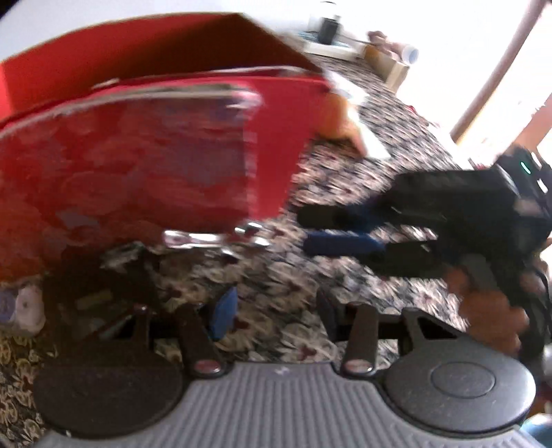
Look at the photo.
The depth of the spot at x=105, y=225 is 0.14 meters.
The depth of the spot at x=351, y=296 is 0.20 meters.
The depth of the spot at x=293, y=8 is 0.48 meters.
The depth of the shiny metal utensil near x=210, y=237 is 0.18 meters.
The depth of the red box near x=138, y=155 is 0.11 meters.
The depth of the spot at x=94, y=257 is 0.14 meters.
